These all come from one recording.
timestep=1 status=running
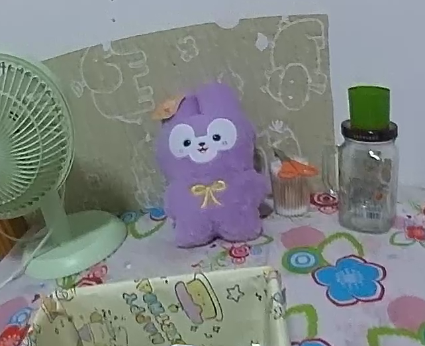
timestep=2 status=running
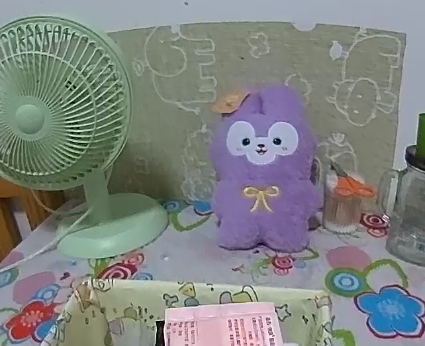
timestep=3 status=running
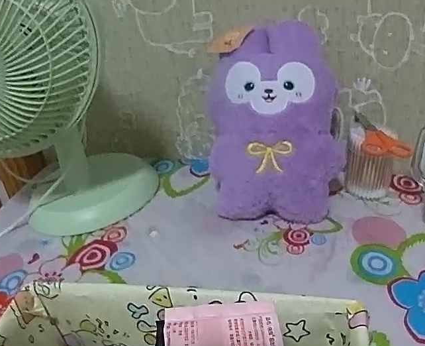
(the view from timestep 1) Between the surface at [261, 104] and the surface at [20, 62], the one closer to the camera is the surface at [20, 62].
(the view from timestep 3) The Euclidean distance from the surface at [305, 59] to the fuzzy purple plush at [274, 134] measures 95 millimeters.
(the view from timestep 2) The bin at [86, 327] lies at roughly 296 millimeters from the camera.
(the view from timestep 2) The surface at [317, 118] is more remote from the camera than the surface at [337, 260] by 96 millimeters.
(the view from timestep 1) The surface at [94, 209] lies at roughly 703 millimeters from the camera.
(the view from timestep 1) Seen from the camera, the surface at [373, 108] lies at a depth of 461 millimeters.
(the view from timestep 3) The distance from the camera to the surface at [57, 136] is 386 millimeters.
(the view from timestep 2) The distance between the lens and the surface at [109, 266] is 511 millimeters.
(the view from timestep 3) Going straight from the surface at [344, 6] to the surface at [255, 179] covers 233 millimeters.
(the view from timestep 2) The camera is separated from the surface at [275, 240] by 504 millimeters.
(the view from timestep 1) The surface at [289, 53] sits 578 millimeters from the camera.
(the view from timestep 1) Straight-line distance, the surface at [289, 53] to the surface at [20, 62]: 360 millimeters.
